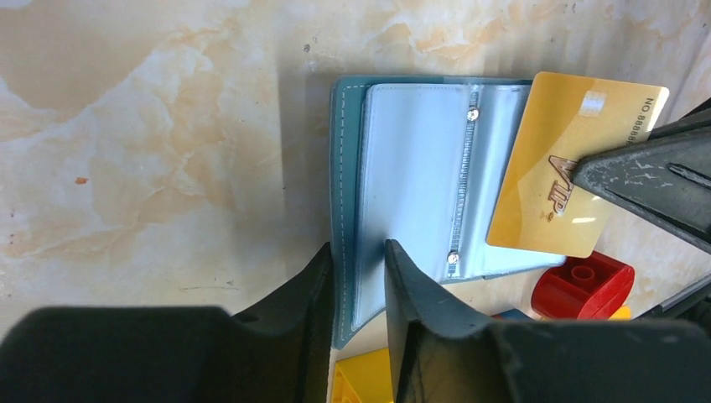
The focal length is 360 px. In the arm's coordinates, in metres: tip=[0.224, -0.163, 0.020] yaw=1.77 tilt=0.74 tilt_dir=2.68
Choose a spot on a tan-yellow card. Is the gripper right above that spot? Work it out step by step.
Tan-yellow card: pixel (589, 115)
Spot straight below the gripper: (361, 248)
Error right in the image: about 0.097 m
Error up in the image: about 0.052 m
Image right, in the arm's axes = (cos(yaw), sin(yaw)) = (cos(1.77), sin(1.77)) = (-0.198, 0.980)
Image up, in the arm's axes = (-sin(yaw), cos(yaw)) = (-0.980, -0.198)
Move = error right * image right + error up * image up = 0.097 * (-0.198, 0.980) + 0.052 * (-0.980, -0.198) = (-0.070, 0.085) m
New position = tip + move = (0.224, -0.163) + (-0.070, 0.085) = (0.154, -0.078) m
Length of the move = sqrt((-0.070)^2 + 0.085^2) = 0.110 m
Lined up (within 0.02 m)? 0.110 >= 0.02, so no
